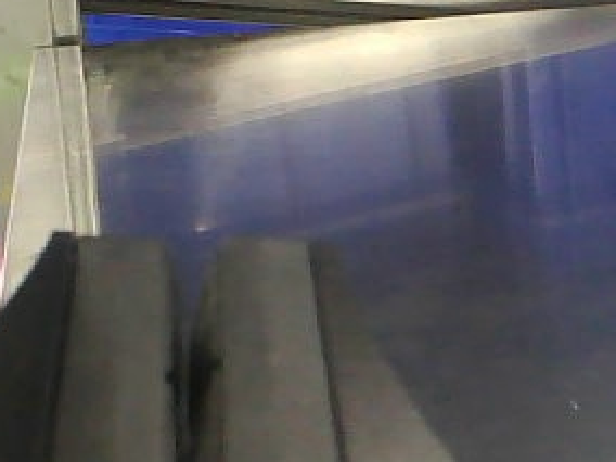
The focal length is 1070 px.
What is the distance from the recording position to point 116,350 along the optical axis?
3.63 inches

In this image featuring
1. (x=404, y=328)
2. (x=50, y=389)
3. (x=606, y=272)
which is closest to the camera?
(x=50, y=389)

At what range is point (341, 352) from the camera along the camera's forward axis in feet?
0.32

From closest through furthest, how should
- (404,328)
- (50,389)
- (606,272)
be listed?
(50,389) < (404,328) < (606,272)

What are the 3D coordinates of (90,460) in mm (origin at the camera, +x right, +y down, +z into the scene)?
(-15, 16, 78)

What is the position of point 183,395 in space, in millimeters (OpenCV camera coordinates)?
(-10, 13, 91)

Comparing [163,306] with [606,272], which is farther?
[606,272]

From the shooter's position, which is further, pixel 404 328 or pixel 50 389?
pixel 404 328

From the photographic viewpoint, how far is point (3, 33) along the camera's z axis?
584 mm

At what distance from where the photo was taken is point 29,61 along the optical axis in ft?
1.95

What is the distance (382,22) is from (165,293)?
55.4cm

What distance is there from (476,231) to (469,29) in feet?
0.77

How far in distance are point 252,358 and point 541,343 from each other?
0.28m

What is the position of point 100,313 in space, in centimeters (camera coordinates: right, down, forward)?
(-1.8, 0.7, 9.7)

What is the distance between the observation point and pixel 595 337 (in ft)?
1.21

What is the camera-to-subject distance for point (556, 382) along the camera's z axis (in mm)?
347

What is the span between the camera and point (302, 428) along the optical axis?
8.5 cm

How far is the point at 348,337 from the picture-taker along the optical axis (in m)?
0.10

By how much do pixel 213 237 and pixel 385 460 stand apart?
33.5 cm

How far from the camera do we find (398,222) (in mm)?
428
